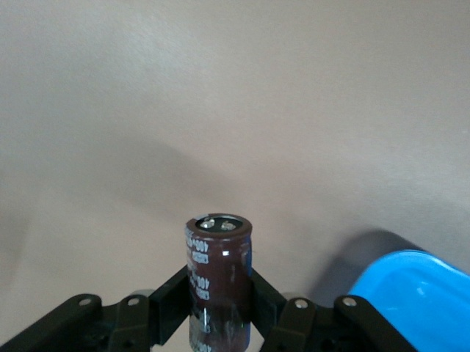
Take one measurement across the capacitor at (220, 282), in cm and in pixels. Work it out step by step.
Actual size: about 2.8 cm
Endpoints: (189, 284), (252, 281)
Apparent size = sqrt((252 - 189)^2 + (284 - 281)^2) = 63 px
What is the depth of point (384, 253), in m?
0.243
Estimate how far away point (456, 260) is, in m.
0.237
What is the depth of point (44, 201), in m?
0.272
